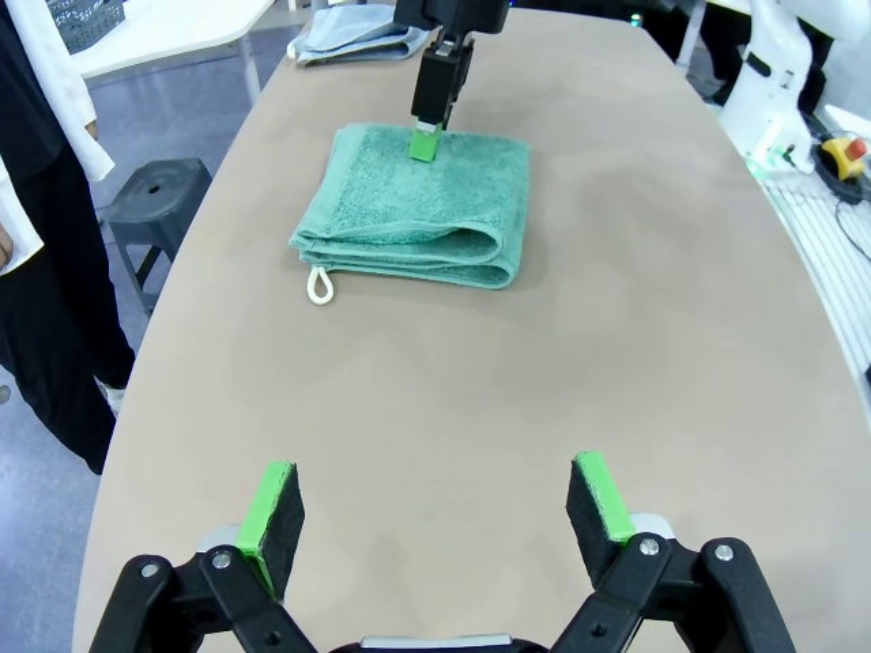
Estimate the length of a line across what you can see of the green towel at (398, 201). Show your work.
True size: about 17.4 cm
Opposite edges: (317, 192), (526, 216)
Size in pixels = sqrt((526 - 317)^2 + (216 - 192)^2) = 210 px
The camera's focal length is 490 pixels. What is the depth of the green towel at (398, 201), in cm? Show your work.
Distance from the camera = focal length * true size / size in pixels = 490 * 17.4 / 210 = 40.6 cm
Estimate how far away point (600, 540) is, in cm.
10.1
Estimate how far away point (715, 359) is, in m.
0.332
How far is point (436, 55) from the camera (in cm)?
33.7
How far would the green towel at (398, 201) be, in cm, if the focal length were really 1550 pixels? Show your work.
Distance from the camera = focal length * true size / size in pixels = 1550 * 17.4 / 210 = 128.4 cm
